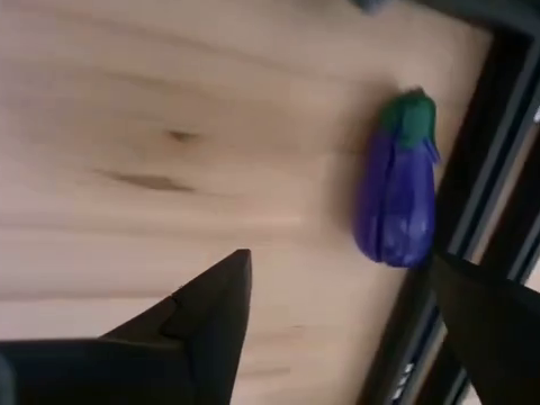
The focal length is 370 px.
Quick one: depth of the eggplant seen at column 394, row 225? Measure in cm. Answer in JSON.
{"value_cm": 15.7}
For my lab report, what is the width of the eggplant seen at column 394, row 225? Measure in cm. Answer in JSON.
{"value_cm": 2.9}
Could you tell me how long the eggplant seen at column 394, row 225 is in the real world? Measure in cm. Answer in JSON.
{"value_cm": 7.5}
